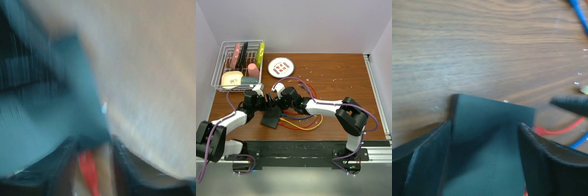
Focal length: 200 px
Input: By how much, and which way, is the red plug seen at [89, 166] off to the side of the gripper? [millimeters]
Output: 2 mm to the left
